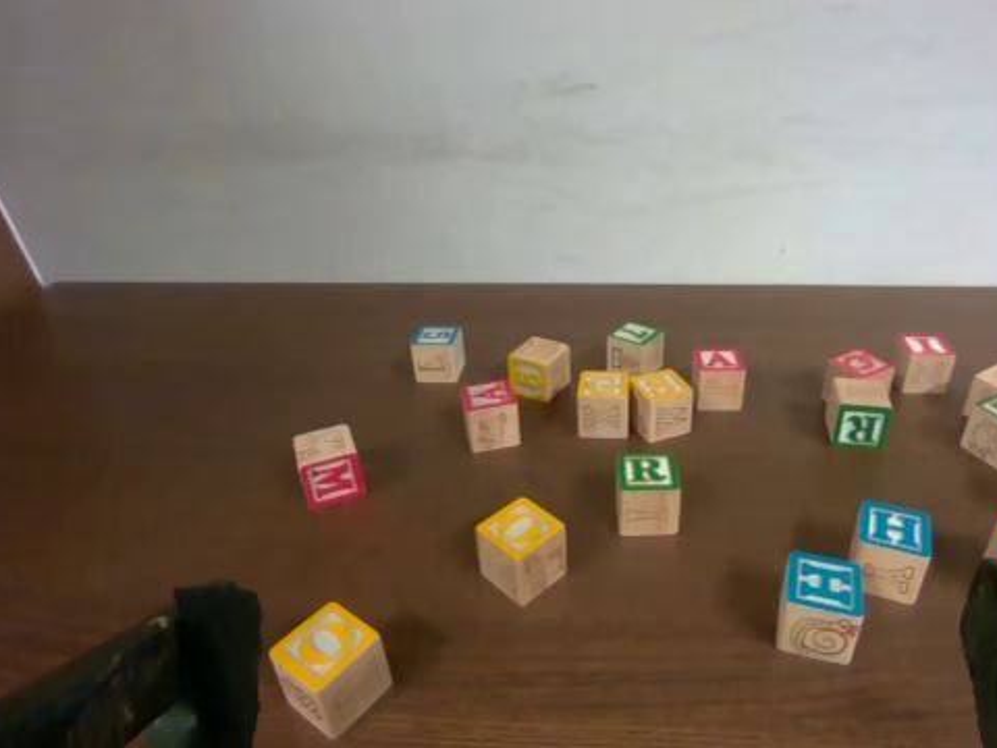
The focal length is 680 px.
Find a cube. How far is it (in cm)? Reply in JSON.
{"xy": [329, 657], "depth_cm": 24.9}
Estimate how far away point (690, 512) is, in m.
0.360
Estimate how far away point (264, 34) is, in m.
0.536
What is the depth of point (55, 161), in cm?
59.8
